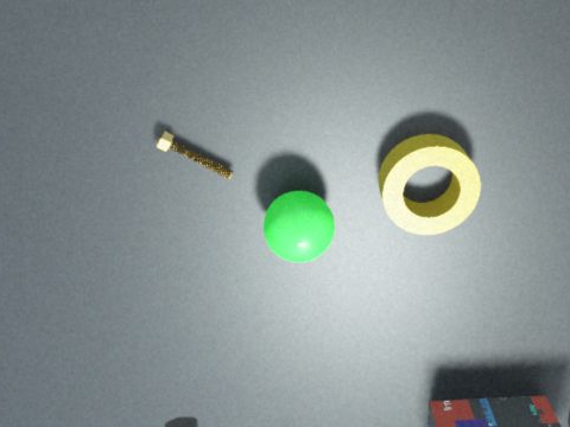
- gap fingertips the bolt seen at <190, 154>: 23.9 cm
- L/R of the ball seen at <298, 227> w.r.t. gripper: left
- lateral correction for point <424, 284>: right
